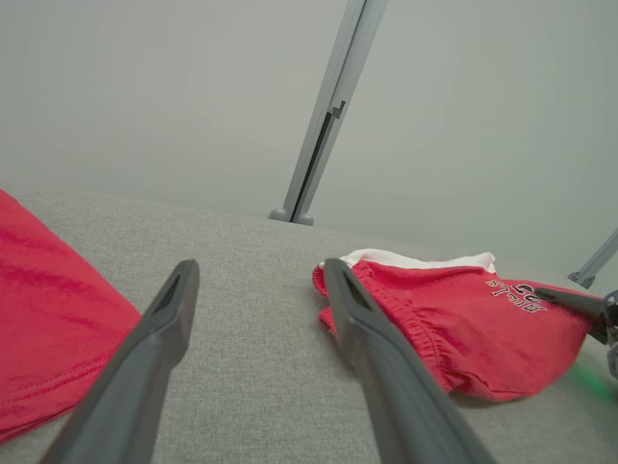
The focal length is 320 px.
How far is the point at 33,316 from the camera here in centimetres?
15.8

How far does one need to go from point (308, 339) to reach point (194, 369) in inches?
3.49

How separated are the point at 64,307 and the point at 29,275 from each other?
0.104ft

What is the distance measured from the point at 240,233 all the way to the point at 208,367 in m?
0.190

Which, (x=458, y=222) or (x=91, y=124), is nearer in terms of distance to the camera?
(x=91, y=124)

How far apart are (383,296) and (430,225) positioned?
0.703 meters

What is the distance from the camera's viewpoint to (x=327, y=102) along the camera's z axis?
675mm

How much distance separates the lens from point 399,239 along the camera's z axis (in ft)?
2.949

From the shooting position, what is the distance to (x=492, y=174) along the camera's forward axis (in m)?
0.851

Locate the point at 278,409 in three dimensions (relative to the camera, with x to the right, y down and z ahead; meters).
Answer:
(-0.019, 0.107, 0.186)

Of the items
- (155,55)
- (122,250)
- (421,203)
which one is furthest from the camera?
(421,203)

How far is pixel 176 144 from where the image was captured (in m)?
0.640

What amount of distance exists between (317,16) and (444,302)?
21.38 inches

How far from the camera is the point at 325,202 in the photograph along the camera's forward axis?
79.6 cm

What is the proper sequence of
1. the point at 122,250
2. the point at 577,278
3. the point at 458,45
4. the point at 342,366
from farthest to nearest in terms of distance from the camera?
the point at 577,278, the point at 458,45, the point at 122,250, the point at 342,366

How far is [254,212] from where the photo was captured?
2.516 feet

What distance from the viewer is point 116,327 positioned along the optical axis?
0.178 metres

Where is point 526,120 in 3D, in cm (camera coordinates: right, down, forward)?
(49.6, -25.5, 79.2)

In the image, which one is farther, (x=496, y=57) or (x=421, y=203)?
(x=421, y=203)

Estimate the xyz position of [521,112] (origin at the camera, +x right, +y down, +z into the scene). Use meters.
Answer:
(0.478, -0.270, 0.779)

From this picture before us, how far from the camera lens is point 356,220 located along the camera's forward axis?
84.0 centimetres

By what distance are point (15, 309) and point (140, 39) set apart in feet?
1.816

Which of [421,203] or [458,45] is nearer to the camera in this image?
[458,45]
